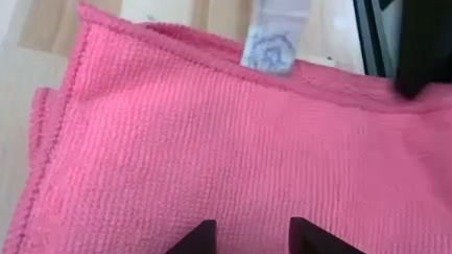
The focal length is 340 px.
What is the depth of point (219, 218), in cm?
10.8
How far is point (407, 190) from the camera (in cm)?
12.2
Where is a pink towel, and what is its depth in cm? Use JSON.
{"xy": [181, 139], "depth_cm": 11.3}
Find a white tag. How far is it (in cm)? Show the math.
Position in the image: (281, 10)
Edge pixels: (249, 25), (299, 35)
Span in pixels = sqrt((299 - 249)^2 + (35 - 25)^2) = 51 px
Actual span: about 2.0 cm
Depth = focal length * actual span / span in pixels = 340 * 2.0 / 51 = 13.3 cm
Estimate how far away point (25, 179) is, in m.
0.12
